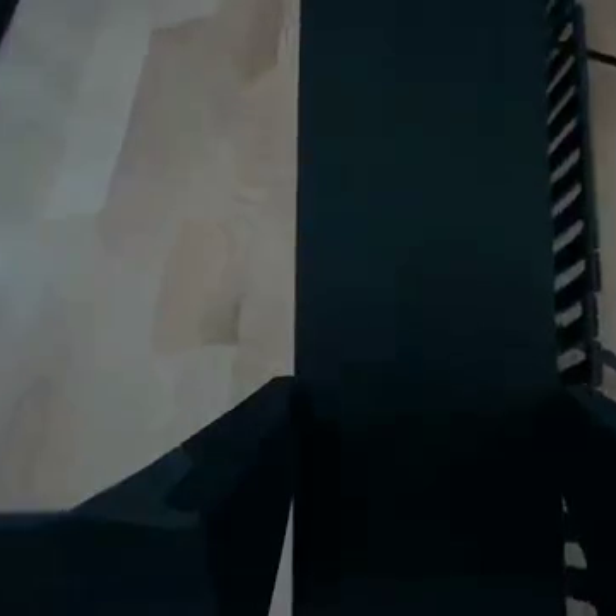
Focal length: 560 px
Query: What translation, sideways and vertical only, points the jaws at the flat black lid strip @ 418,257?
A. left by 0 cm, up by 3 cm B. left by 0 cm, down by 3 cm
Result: A.
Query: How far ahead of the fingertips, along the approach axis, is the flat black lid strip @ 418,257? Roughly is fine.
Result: 1 cm
